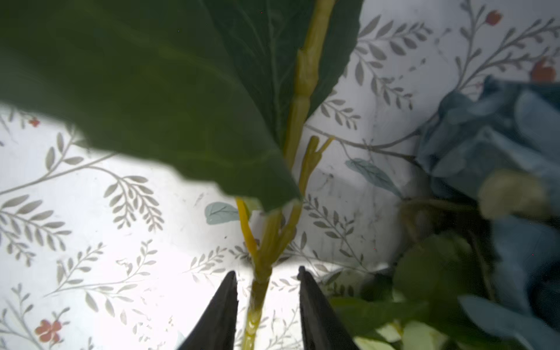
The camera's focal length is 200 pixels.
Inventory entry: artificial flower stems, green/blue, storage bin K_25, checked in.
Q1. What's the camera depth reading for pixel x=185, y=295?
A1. 0.105 m

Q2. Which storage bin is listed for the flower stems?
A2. Bin K_25

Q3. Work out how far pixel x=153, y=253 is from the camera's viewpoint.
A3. 0.101 m

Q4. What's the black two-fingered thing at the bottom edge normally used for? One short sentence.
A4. It's used for gripping and picking up objects.

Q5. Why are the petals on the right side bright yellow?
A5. They aren't yellow, they're blue.

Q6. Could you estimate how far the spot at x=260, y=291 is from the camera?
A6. 0.105 m

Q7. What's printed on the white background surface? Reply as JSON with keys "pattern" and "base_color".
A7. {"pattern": "leafy sprigs with small red flowers", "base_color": "white"}

